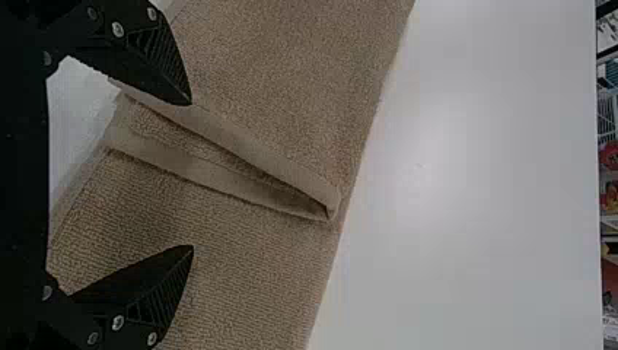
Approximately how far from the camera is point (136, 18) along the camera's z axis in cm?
12.9

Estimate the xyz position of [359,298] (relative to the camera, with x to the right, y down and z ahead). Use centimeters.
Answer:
(3.4, 9.3, 23.7)

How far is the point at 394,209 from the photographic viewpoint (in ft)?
0.88

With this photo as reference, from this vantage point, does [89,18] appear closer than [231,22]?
Yes

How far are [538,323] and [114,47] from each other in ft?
1.33

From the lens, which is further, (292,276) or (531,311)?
(531,311)

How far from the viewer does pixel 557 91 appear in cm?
41.7

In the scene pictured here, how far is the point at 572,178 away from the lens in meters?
0.39

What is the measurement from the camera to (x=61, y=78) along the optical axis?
0.616 ft

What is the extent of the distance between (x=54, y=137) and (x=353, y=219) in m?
0.20

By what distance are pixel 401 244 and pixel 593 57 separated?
47.8 centimetres

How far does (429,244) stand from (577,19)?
0.48 metres

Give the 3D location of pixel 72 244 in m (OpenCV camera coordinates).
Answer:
(-0.130, 0.038, 0.168)

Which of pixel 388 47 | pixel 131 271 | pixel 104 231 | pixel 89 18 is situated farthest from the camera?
pixel 388 47

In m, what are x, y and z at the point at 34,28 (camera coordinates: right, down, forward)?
(-0.080, -0.042, 0.090)

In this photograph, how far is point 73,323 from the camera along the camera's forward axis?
0.10m

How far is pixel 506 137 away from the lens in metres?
0.35

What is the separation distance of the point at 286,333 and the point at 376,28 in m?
0.26

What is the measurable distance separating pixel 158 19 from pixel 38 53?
6.4cm

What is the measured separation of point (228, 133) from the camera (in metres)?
0.21

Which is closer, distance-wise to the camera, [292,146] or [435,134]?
[292,146]

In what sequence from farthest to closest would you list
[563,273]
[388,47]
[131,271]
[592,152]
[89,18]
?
[592,152] → [563,273] → [388,47] → [131,271] → [89,18]

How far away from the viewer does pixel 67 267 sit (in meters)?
0.17
